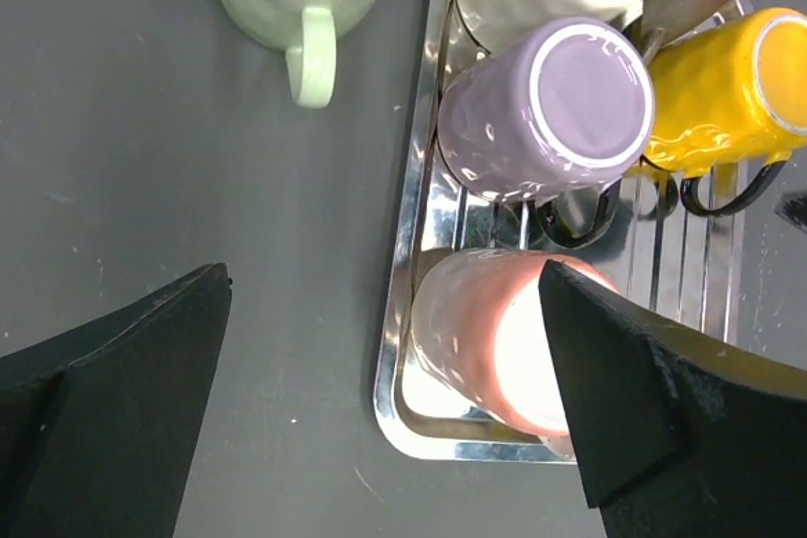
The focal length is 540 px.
(1) Would shoving the silver tray at [673, 264] rightward bring it closer to the middle of the picture?
A) yes B) no
Solution: B)
(2) If the gripper moved right, as seen from its wrist camera, would that carry it toward the yellow mug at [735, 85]?
A) no B) yes
Solution: B)
(3) Suppose you stand behind the camera facing the same way. Which shoulder, right or left, is the yellow mug closer to?
A) right B) left
Solution: A)
